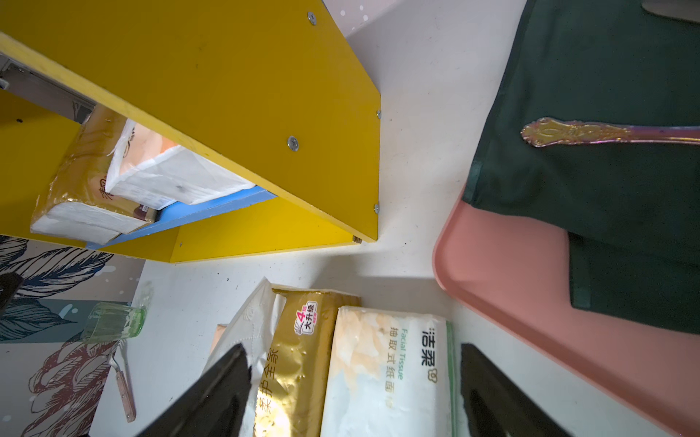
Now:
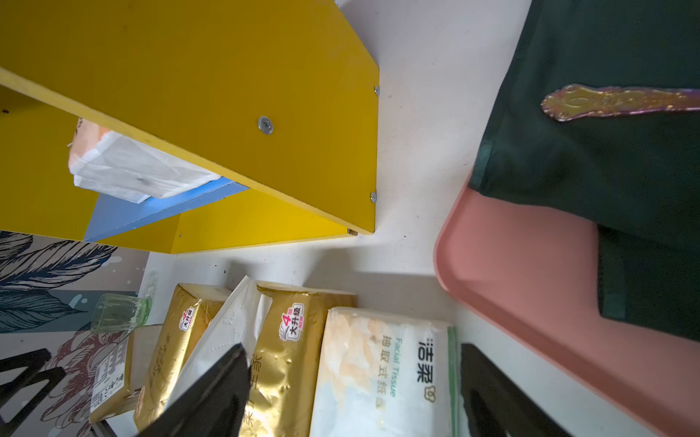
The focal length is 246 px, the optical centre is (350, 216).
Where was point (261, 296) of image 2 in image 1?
[276, 296]
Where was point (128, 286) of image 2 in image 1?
[120, 296]
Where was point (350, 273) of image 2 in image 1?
[354, 278]
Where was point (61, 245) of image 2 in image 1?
[55, 253]
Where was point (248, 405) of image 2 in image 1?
[267, 394]
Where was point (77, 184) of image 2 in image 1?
[108, 190]
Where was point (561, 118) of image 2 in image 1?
[537, 144]
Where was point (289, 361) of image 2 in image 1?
[304, 353]
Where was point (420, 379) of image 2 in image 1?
[424, 363]
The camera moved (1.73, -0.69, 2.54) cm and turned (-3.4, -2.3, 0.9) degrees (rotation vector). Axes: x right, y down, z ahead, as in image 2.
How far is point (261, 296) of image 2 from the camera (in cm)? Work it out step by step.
Same point in image 1: (276, 296)
Lens distortion: small
Corrected for the turn = (276, 296) rotated by (3.4, 2.3, -0.9) degrees = (289, 280)
Disparity in x = 289 − 261 = 28 px
Pixels from centre = 289 − 350 = -61 px
Depth = (focal length × move right − pixels from centre × move ahead) / disparity = (246 × 1.73 − (-61) × 2.54) / 28 = (425.58 − (-154.94)) / 28 = 580.52 / 28 = 20.7 cm
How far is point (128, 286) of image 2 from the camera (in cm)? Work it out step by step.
Same point in image 1: (120, 296)
Lens distortion: small
Corrected for the turn = (120, 296) rotated by (3.4, 2.3, -0.9) degrees = (143, 281)
Disparity in x = 143 − 128 = 15 px
Pixels from centre = 143 − 350 = -207 px
Depth = (focal length × move right − pixels from centre × move ahead) / disparity = (246 × 1.73 − (-207) × 2.54) / 15 = (425.58 − (-525.78)) / 15 = 951.36 / 15 = 63.4 cm
